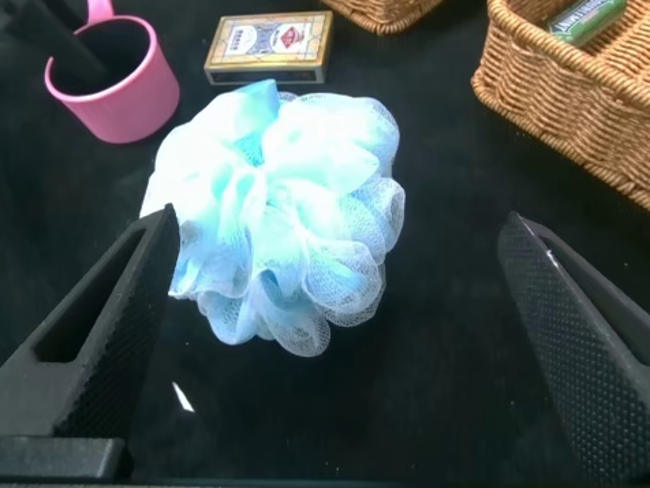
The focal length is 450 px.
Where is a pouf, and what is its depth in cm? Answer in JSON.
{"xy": [281, 215], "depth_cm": 18.4}
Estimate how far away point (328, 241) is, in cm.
18.5
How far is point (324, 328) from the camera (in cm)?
21.4
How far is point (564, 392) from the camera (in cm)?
9.1
